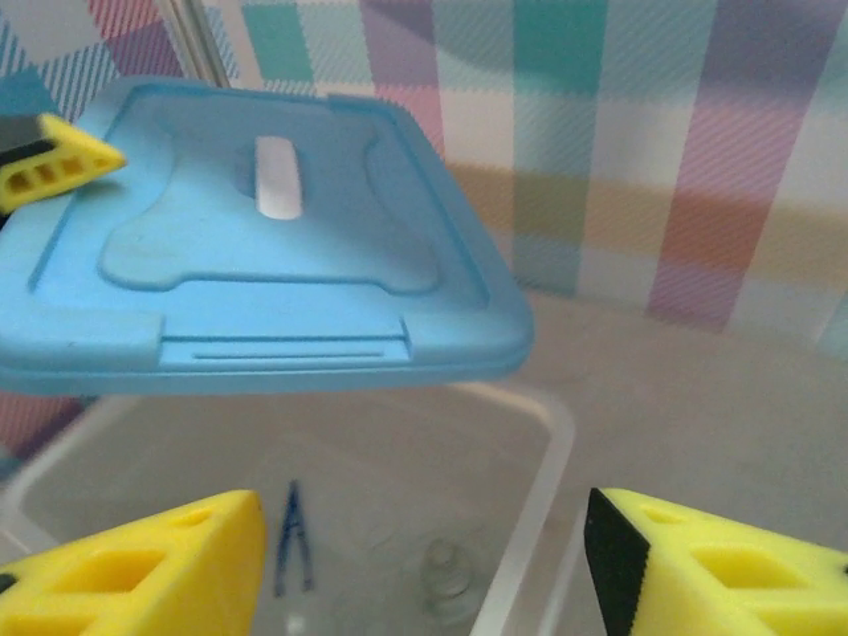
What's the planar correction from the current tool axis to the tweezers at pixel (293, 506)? Left 12.2 centimeters, down 30.8 centimeters
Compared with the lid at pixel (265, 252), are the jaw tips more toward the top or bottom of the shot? Bottom
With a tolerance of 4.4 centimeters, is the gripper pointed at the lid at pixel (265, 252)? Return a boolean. False
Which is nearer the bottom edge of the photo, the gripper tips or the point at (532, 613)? The point at (532, 613)
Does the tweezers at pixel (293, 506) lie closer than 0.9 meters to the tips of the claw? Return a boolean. True
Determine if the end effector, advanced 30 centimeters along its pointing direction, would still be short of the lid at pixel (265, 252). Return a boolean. False
